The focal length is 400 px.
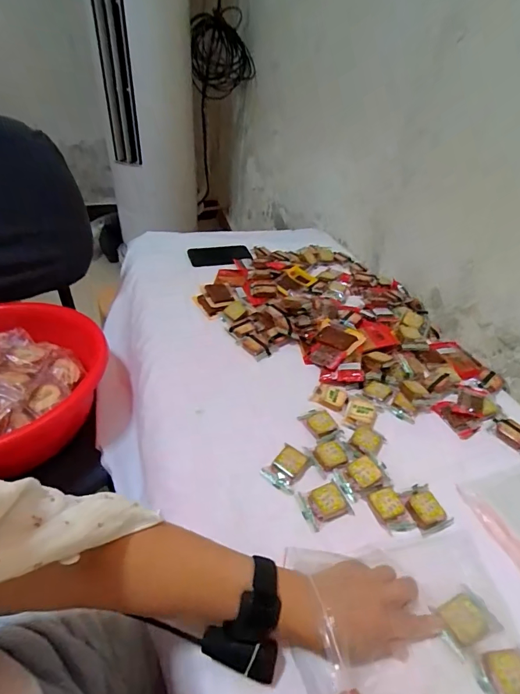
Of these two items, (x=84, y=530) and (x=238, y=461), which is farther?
(x=238, y=461)

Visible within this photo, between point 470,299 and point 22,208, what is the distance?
0.86 meters

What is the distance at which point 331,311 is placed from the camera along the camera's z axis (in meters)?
0.80

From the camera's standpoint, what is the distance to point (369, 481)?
0.53 meters

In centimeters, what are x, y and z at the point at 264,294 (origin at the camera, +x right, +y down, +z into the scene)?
(1.1, -11.1, 84.9)

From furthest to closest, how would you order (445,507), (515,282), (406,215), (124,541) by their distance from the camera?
(406,215)
(515,282)
(445,507)
(124,541)

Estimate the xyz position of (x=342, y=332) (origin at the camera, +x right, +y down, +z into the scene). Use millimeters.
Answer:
(154, -27, 743)

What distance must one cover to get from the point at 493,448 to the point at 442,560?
21.5 centimetres

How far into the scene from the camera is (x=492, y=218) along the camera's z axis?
2.271 feet

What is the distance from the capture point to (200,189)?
2.42 meters

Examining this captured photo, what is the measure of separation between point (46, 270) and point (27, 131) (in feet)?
0.82

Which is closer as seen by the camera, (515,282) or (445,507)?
(445,507)

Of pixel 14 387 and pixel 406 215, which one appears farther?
pixel 406 215

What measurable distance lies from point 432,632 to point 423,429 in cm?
28.3

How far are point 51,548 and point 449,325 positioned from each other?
794 mm

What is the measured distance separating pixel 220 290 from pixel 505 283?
538 mm

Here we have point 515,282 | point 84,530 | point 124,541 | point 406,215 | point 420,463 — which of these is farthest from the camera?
point 406,215

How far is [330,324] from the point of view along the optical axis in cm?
77.6

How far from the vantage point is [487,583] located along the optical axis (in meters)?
0.45

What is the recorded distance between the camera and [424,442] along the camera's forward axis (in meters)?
0.60

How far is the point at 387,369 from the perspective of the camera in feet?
2.25

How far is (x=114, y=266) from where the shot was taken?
6.301ft

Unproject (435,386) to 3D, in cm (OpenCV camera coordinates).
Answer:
(29.4, 6.7, 66.7)
